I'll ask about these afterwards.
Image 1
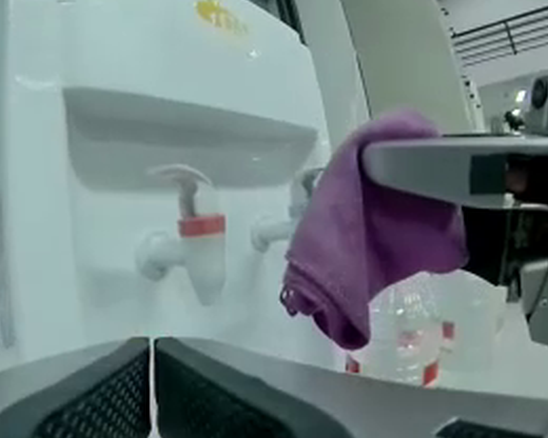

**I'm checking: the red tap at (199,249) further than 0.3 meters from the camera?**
no

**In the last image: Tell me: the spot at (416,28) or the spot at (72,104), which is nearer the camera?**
the spot at (72,104)

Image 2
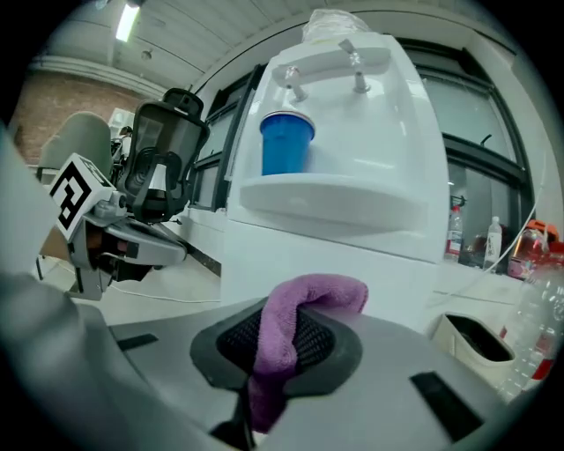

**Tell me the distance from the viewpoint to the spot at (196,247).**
roughly 0.931 meters

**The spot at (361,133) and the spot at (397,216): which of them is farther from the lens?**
the spot at (361,133)

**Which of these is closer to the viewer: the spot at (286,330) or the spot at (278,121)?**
the spot at (286,330)

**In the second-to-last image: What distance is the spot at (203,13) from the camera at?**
roughly 0.183 meters

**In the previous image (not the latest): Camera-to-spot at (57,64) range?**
roughly 0.106 meters

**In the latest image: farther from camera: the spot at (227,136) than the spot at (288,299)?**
yes

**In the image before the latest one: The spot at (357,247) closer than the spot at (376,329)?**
yes

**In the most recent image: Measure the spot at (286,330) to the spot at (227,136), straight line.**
roughly 1.667 meters

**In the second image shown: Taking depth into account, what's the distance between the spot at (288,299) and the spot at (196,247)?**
roughly 1.091 meters

